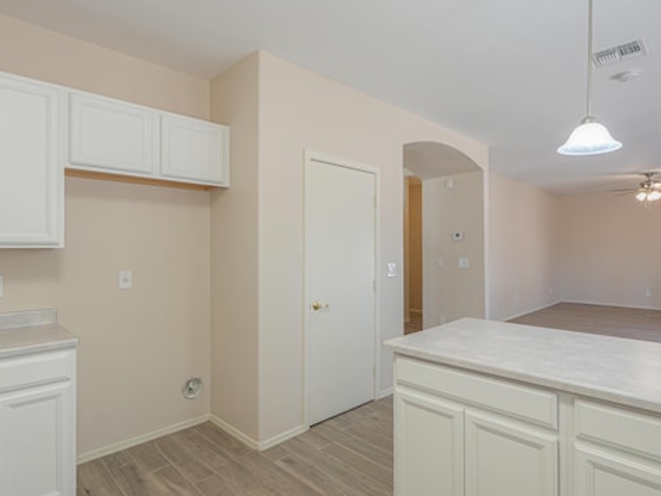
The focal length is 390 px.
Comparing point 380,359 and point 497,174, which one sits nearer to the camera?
point 380,359

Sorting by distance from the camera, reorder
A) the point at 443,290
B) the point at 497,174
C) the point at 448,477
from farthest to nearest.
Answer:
the point at 497,174 → the point at 443,290 → the point at 448,477

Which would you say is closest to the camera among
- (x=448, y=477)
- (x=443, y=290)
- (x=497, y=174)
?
(x=448, y=477)

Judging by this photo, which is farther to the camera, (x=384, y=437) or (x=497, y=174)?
(x=497, y=174)

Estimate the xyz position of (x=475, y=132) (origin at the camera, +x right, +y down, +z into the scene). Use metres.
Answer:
(1.70, -1.35, 4.43)

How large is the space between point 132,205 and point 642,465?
3.03 meters

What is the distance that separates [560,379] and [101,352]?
106 inches

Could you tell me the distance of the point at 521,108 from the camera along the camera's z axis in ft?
11.9

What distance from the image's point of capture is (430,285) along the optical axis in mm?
5835

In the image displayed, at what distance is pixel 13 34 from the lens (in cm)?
239

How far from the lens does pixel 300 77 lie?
2.91 m

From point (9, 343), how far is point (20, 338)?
0.12 meters

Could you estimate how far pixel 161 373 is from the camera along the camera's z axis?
2.95 m

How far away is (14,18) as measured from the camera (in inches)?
94.2

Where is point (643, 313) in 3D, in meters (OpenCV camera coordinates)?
(6.29, 1.30, 7.53)

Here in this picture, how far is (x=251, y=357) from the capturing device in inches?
109

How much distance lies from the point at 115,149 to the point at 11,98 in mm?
516

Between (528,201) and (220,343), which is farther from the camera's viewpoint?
(528,201)

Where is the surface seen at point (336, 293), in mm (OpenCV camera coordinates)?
(61, 365, 3181)

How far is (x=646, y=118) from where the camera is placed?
3.72 m

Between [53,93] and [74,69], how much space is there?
0.48 m

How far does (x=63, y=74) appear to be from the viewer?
2.54 meters

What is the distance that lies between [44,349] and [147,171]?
1.17 metres
